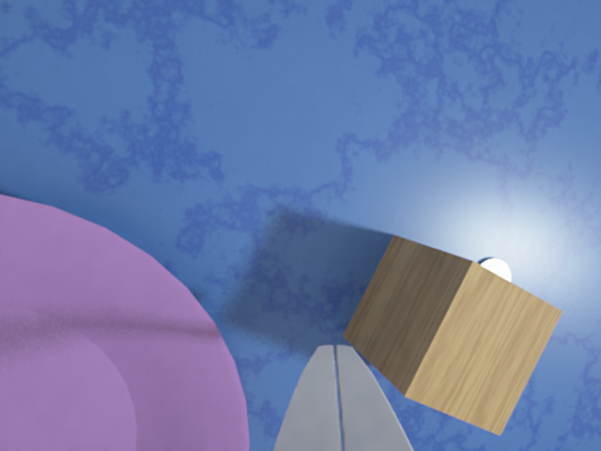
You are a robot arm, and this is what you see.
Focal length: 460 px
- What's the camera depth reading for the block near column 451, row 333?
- About 0.159 metres
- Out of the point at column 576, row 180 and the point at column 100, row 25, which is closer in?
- The point at column 100, row 25
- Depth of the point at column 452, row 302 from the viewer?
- About 0.158 metres
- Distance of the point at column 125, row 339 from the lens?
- About 0.176 metres
